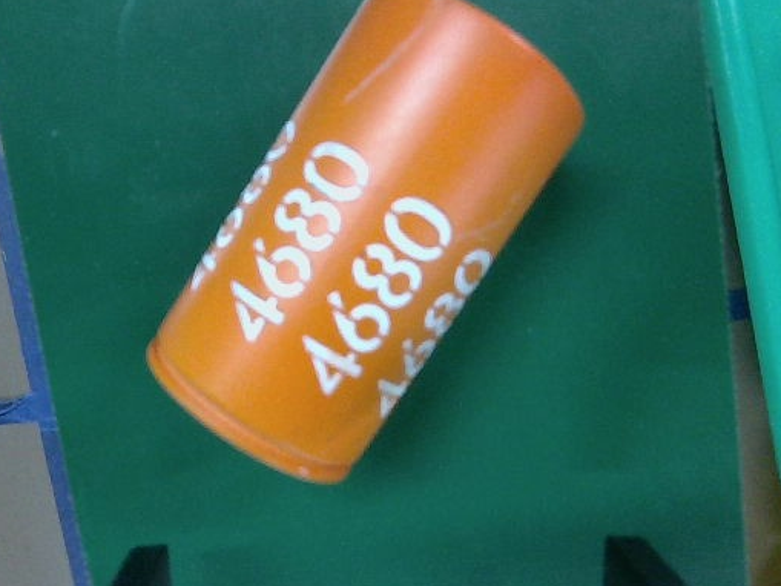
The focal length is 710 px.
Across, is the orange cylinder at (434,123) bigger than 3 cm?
Yes.
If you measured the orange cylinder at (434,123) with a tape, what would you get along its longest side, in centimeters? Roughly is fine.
8 cm.
